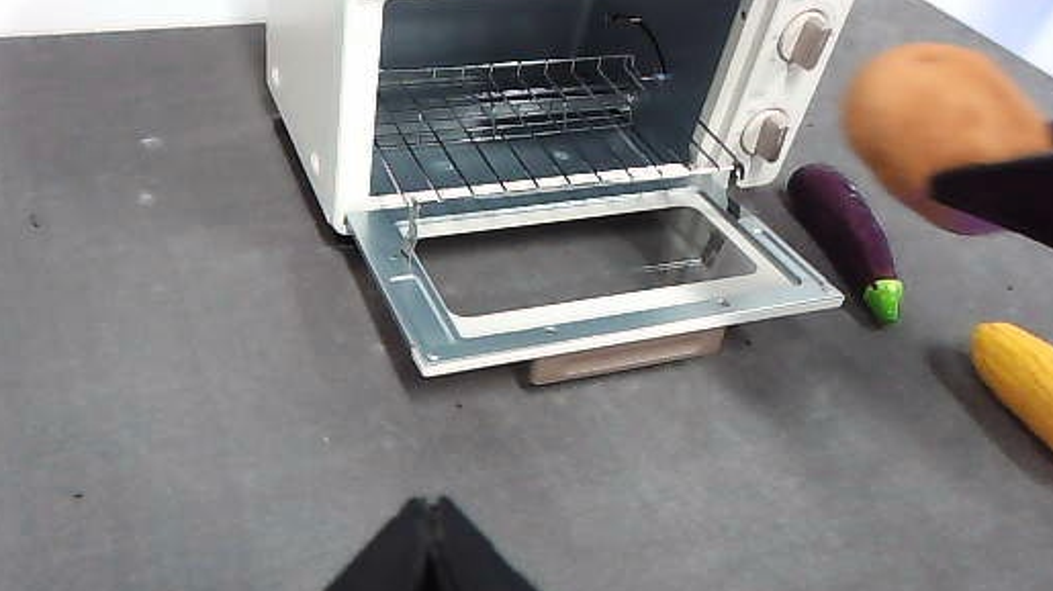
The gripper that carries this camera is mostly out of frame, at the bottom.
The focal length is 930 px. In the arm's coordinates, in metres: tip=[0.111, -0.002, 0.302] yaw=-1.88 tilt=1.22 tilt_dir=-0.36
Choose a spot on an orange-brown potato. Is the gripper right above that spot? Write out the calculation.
Orange-brown potato: pixel (933, 109)
Where the gripper would land: below the picture
Error right in the picture ≈ 0.209 m
Error up in the picture ≈ 0.268 m
Picture right, in the arm's axes = (cos(yaw), sin(yaw)) = (cos(-1.88), sin(-1.88)) = (-0.304, -0.953)
Picture up, in the arm's axes = (-sin(yaw), cos(yaw)) = (0.953, -0.304)
Move = error right × picture right + error up × picture up = 0.209 × (-0.304, -0.953) + 0.268 × (0.953, -0.304) = (0.192, -0.281) m
Goal = tip + move = (0.111, -0.002) + (0.192, -0.281) = (0.303, -0.283) m
Distance to move = √(0.192² + (-0.281)²) = 0.340 m
Lined up (within 0.02 m)? 0.340 ≥ 0.02, so no
